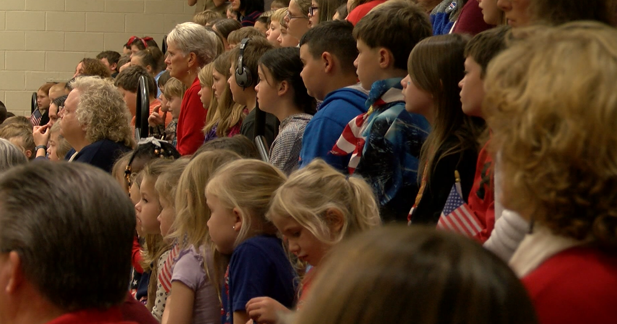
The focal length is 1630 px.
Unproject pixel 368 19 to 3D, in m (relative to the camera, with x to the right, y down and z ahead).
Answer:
(0.20, -0.47, 5.40)

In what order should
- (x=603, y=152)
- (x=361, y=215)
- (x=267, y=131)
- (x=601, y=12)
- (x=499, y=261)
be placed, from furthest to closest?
(x=267, y=131) > (x=361, y=215) > (x=601, y=12) > (x=603, y=152) > (x=499, y=261)

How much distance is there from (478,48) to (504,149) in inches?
66.1

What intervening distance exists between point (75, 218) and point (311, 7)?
5.94 m

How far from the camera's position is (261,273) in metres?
4.47

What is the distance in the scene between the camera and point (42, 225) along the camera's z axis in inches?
102

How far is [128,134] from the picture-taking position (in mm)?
8405

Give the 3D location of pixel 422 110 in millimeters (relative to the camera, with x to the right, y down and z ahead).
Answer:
(316, -142, 4505)

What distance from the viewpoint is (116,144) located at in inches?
324

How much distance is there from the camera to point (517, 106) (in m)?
2.13

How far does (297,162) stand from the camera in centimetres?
621

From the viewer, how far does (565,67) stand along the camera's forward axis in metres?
2.08

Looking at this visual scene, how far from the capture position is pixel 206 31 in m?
10.0

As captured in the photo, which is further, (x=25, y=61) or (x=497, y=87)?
(x=25, y=61)

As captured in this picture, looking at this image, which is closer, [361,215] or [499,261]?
[499,261]

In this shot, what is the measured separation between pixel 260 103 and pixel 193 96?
2.52 metres

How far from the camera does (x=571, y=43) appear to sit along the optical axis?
216 cm

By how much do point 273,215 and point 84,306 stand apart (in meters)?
1.57

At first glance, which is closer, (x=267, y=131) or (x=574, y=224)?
(x=574, y=224)

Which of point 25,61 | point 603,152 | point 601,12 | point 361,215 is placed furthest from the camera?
point 25,61

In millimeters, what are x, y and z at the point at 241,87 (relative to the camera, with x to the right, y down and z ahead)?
(-310, -345, 7590)

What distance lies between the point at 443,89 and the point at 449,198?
448 mm

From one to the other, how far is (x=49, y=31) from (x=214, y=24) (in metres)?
7.32
